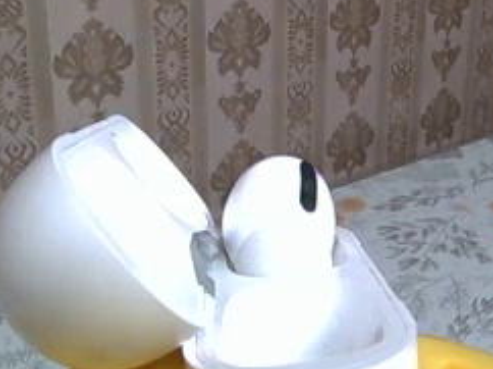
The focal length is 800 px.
Question: In a horizontally flipped copy of this photo, which side of the white plastic earbud located at (280, 219) would the lid be on: left or right?
[A] left
[B] right
Answer: B

Question: Printed on a clear overhead transparency and flipped over, which side of the white plastic earbud located at (280, 219) would the lid show up on, right or left?
[A] left
[B] right
Answer: B

